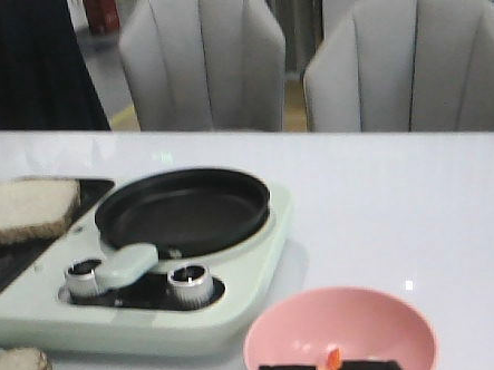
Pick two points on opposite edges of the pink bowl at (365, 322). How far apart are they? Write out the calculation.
True size ≈ 13.0 cm
Edge pixels: (250, 329), (437, 339)
Apparent size = √((437 − 250)² + (339 − 329)²) = 187 px
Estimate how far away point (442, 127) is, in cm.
127.6
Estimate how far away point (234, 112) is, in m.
1.777
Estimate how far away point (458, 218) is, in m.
0.632
